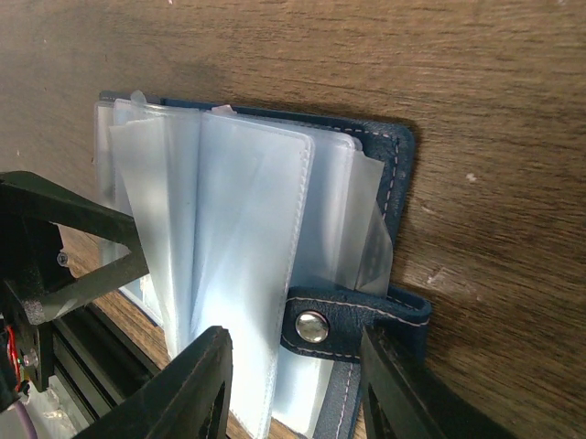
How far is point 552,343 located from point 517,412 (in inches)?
0.74

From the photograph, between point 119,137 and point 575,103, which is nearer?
point 575,103

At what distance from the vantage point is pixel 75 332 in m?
0.257

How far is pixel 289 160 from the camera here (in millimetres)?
90

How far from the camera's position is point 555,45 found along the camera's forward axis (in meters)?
0.068

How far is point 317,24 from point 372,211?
0.056 m

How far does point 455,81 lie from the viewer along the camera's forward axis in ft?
0.260

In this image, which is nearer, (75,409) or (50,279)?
(50,279)

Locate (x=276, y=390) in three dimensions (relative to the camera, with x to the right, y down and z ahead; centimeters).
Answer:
(-0.5, 5.2, 10.9)

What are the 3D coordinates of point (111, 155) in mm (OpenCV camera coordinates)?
(-83, -30, 163)

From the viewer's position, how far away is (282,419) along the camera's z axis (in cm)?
11.1

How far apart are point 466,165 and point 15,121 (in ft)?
1.093

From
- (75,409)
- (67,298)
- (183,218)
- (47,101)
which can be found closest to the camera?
(183,218)

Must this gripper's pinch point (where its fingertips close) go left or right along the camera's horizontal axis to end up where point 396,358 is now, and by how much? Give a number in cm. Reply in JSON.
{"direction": "right", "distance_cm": 2.0}

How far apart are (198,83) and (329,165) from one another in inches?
2.99

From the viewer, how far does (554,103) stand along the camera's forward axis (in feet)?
0.226

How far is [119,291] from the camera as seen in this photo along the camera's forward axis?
0.657 feet

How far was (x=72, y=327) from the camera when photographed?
0.260 metres

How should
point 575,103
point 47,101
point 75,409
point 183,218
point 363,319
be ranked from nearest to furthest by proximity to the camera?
point 575,103
point 363,319
point 183,218
point 47,101
point 75,409

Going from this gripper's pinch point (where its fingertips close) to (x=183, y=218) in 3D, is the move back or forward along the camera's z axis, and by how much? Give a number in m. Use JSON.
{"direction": "forward", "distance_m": 0.032}

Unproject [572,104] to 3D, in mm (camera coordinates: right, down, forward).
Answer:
(53, -22, 67)

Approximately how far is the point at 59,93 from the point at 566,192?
0.846 ft

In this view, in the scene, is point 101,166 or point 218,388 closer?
point 218,388

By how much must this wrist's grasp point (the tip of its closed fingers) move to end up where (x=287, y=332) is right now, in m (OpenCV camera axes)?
(-0.003, -0.004, 0.002)

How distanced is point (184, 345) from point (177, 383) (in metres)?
0.083

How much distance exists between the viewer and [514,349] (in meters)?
0.079

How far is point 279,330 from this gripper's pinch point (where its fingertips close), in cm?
0.7
